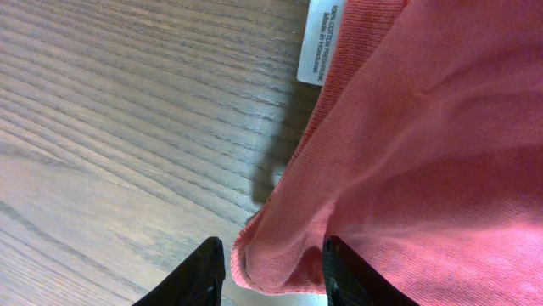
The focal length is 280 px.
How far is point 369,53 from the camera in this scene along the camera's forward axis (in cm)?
8.2

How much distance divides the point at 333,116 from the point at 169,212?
93 mm

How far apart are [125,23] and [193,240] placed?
10.0 centimetres

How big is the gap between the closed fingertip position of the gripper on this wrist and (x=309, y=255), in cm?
1.9

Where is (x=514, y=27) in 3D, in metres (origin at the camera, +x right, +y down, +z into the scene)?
(0.061, -0.032, 0.069)

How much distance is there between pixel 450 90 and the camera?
7.8cm

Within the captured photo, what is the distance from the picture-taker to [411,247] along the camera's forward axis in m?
0.097

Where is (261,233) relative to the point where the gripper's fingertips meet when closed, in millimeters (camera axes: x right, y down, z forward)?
(-3, -4, 8)

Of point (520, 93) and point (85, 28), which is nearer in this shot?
point (520, 93)

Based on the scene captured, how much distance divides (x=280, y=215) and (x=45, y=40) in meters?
0.127

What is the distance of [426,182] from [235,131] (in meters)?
0.069

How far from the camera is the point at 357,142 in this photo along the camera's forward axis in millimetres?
88

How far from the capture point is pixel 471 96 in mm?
77

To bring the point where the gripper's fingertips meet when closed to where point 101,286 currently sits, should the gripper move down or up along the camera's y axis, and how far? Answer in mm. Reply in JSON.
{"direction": "down", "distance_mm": 52}

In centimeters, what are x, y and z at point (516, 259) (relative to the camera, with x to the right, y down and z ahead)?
(7.8, 3.4, 8.8)

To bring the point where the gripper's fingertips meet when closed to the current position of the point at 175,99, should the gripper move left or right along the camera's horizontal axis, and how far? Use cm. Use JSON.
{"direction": "left", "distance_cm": 3.9}

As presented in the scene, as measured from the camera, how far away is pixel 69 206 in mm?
158

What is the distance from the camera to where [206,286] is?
0.074m

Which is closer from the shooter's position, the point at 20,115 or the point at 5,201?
the point at 20,115

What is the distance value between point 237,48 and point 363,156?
0.056m

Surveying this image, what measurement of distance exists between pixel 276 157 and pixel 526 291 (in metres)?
0.094

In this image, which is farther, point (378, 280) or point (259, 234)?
point (259, 234)

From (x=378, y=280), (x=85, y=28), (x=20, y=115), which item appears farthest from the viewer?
(x=20, y=115)

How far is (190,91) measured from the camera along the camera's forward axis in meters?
0.107

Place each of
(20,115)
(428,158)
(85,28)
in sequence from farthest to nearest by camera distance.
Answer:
(20,115), (85,28), (428,158)

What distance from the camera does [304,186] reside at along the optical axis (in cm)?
9.7

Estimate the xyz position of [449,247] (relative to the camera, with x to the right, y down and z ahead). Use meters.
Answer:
(0.059, 0.032, 0.092)
